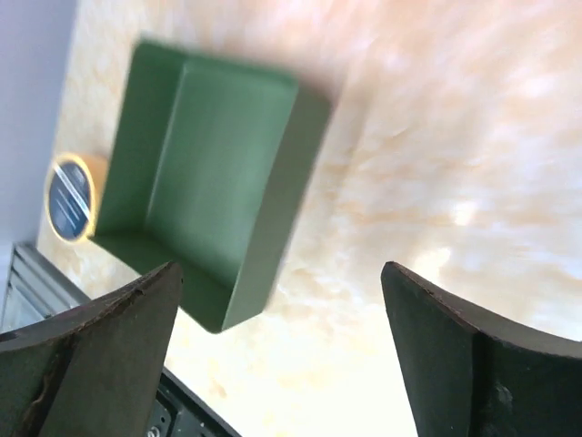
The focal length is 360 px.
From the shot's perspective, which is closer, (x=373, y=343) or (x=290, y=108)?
(x=290, y=108)

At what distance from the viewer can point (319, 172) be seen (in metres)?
0.290

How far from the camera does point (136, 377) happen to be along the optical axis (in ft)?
0.342

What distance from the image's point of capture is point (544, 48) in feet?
0.693

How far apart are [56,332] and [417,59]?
0.261 meters

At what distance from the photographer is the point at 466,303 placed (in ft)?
0.328

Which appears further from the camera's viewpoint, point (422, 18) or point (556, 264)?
point (422, 18)

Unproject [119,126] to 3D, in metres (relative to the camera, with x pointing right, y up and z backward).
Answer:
(-0.161, 0.090, -0.333)

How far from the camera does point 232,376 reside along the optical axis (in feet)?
1.137

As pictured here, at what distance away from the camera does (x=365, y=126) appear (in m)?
0.270

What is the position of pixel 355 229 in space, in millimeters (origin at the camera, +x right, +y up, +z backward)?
(50, -6, -277)

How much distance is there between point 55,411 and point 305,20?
30.8cm

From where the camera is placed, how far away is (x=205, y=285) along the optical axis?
0.331 metres

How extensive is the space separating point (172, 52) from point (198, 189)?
132 millimetres

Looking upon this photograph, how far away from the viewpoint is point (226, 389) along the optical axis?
13.80 inches

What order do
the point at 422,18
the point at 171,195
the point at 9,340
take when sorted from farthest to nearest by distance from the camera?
1. the point at 171,195
2. the point at 422,18
3. the point at 9,340

